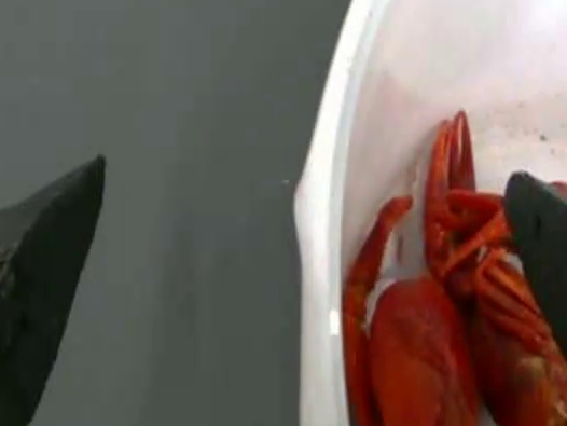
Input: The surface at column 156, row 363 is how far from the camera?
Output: around 16.7 centimeters
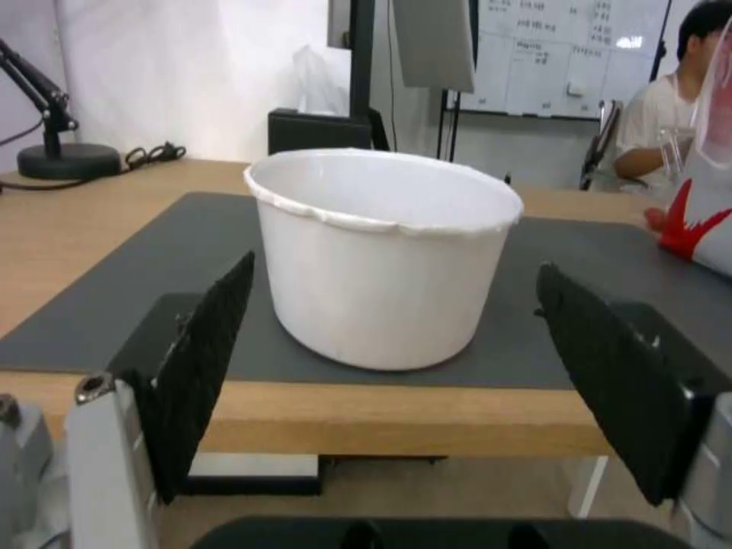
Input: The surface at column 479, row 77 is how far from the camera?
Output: around 277.9 centimeters
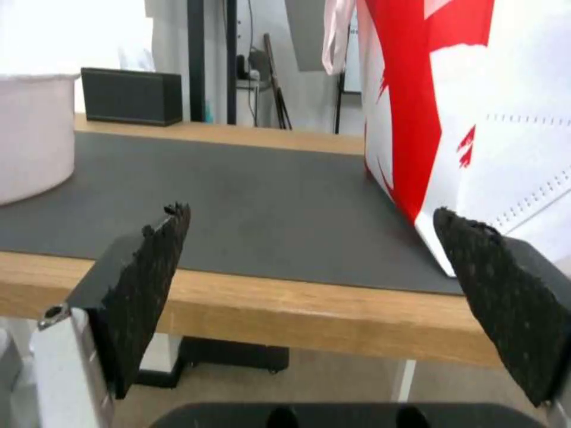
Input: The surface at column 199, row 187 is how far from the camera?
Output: around 37.5 centimeters
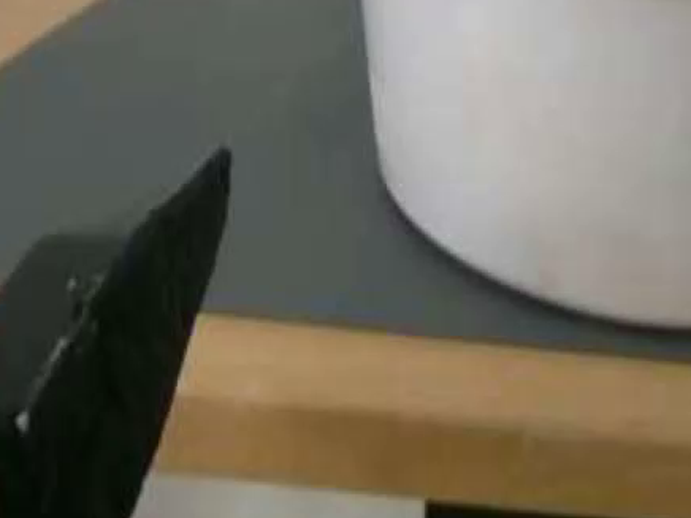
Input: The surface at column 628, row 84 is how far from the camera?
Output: around 19.3 centimeters
